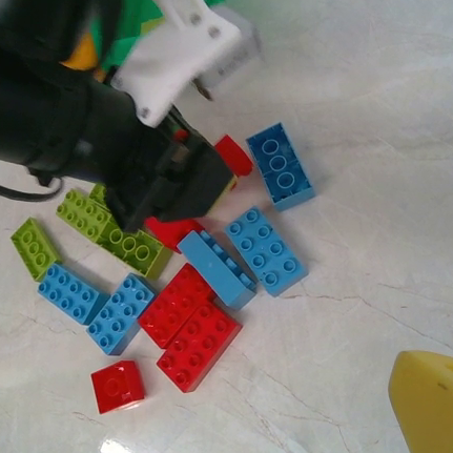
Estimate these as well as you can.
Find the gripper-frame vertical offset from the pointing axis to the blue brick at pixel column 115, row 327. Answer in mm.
157 millimetres down.
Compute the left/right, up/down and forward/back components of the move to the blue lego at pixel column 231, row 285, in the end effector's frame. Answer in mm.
37 millimetres to the right / 102 millimetres down / 179 millimetres forward.
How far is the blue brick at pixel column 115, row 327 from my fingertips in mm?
257 millimetres.
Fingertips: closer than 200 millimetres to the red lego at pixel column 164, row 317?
Nope.
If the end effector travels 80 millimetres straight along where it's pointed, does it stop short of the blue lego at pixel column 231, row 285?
Yep.
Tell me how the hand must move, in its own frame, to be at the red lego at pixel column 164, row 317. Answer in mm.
12 millimetres to the left / 141 millimetres down / 190 millimetres forward.
